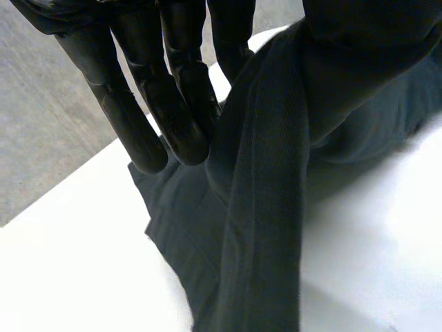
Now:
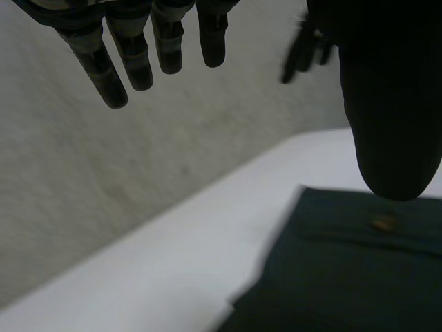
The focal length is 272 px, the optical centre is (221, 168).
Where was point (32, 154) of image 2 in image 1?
out of view
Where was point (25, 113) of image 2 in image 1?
out of view
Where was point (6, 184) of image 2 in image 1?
out of view
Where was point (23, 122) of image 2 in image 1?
out of view
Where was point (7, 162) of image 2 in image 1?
out of view
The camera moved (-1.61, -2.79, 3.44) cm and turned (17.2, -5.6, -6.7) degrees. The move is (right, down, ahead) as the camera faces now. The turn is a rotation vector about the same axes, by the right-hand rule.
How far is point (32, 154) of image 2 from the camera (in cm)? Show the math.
Same point in image 1: out of view, so can't triangulate
Depth by eye ≈ 54.2 cm
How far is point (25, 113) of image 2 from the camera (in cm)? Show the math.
Same point in image 1: out of view, so can't triangulate
Depth by eye ≈ 53.4 cm
